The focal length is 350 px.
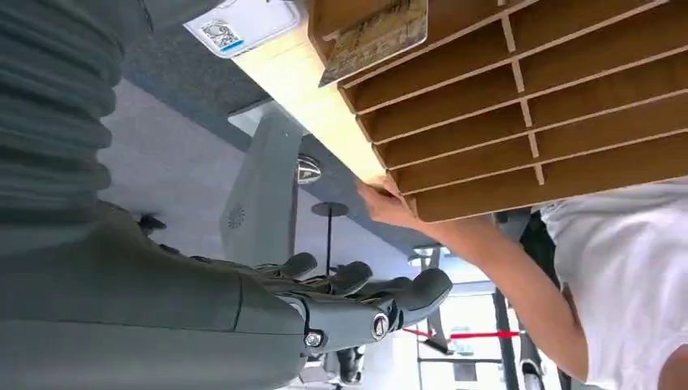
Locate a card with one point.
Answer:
(376, 35)

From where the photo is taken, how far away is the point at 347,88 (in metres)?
0.229

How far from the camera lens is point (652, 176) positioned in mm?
225

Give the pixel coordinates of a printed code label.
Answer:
[219, 34]

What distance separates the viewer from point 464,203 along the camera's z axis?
0.930 feet

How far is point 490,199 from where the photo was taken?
0.274m
